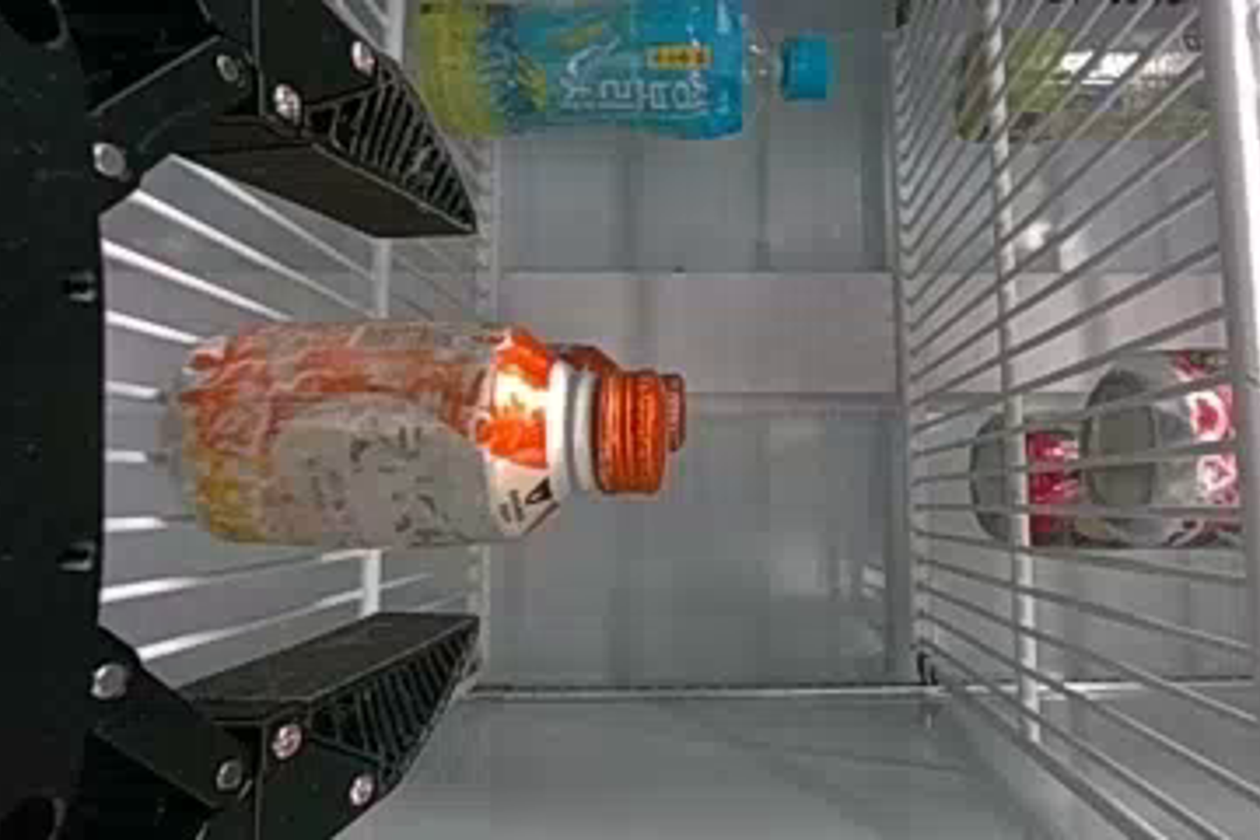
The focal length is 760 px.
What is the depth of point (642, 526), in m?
0.512
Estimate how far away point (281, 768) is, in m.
0.121
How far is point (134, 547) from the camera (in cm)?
44.0
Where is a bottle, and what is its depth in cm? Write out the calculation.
Pixel: (369, 435)
Edge pixels: (427, 323), (427, 544)
Size in the image = 544 - 323 = 221 px
Actual size ~ 6.3 cm
Distance = focal length * actual size / size in the image = 760 * 6.3 / 221 = 21.7 cm
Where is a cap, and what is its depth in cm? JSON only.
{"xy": [806, 50], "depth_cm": 38.3}
